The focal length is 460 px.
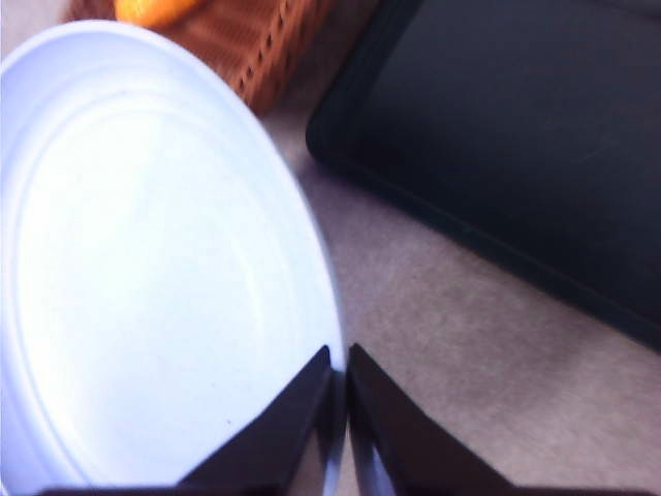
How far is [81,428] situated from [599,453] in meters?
0.228

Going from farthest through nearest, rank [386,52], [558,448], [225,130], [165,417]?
[386,52] → [558,448] → [165,417] → [225,130]

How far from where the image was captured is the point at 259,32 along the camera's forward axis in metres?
0.347

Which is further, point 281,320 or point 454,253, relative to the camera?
point 454,253

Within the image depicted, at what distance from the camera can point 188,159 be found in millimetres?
148

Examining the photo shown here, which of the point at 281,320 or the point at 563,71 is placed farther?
the point at 563,71

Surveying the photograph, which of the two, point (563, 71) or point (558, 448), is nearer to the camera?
point (558, 448)

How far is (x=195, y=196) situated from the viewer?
0.150 m

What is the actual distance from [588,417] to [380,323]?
0.113m

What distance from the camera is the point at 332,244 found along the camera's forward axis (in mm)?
297

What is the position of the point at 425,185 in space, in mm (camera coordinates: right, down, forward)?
(51, -36, 277)

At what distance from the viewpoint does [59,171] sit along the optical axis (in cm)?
17.7

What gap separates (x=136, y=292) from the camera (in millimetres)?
169

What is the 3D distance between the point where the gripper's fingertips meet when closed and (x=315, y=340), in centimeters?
1.3

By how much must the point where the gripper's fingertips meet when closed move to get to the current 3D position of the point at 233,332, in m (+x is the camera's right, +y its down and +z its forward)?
(-0.035, -0.002, 0.027)

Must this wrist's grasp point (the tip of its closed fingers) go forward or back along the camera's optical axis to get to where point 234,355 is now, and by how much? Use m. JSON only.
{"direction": "forward", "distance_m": 0.027}

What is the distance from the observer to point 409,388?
10.22 inches

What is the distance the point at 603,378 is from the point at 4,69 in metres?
0.275

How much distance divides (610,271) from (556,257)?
25mm

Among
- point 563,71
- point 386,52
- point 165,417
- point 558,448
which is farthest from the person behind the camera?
point 386,52

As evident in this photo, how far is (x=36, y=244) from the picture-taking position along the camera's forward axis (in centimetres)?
19.0

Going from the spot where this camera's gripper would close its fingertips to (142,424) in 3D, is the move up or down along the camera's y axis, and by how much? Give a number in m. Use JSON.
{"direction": "down", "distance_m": 0.035}

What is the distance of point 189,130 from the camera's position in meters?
0.145

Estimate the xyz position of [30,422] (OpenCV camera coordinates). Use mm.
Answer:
(-125, 71, 189)

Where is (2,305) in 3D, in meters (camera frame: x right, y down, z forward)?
(-0.142, 0.025, 0.198)

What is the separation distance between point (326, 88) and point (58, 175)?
194 millimetres

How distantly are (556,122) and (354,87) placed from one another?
0.127 m
